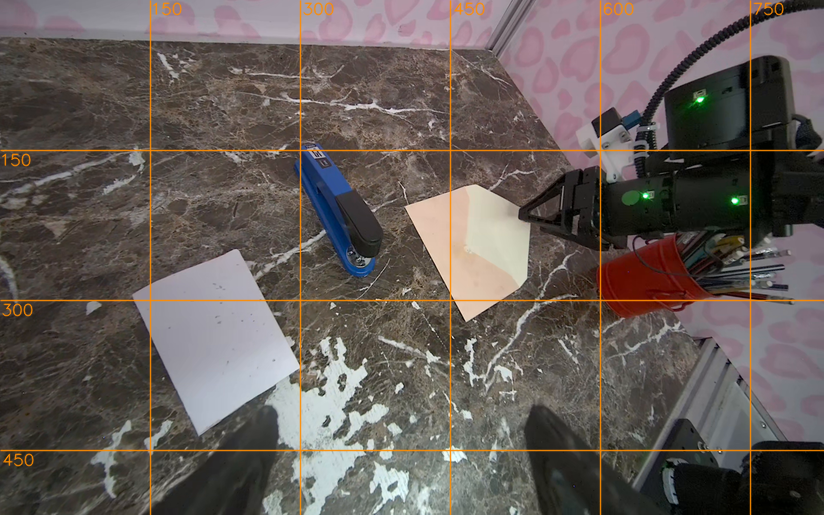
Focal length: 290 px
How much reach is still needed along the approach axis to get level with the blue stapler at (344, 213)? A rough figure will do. The blue stapler at (344, 213): 9 inches.
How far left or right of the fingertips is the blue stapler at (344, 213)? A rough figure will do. Should be 2 inches left.
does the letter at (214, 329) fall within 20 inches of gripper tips yes
